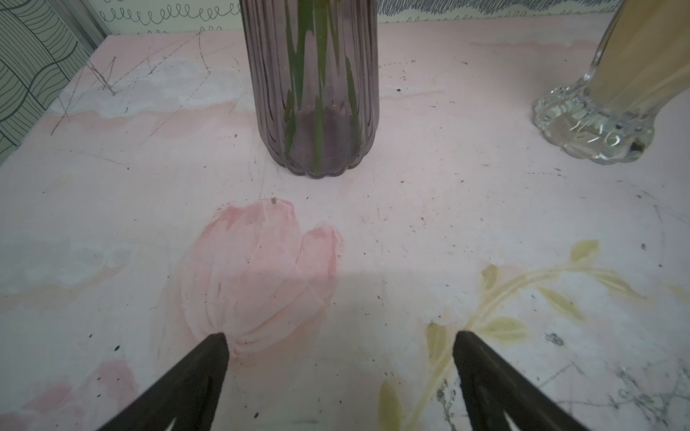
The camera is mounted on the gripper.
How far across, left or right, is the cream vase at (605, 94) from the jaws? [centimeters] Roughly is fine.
right: 21 cm
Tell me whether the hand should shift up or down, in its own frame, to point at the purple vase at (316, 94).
up
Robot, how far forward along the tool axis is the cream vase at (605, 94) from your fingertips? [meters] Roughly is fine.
0.15 m
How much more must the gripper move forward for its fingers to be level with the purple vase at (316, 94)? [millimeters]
101 mm
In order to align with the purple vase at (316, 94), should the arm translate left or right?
left
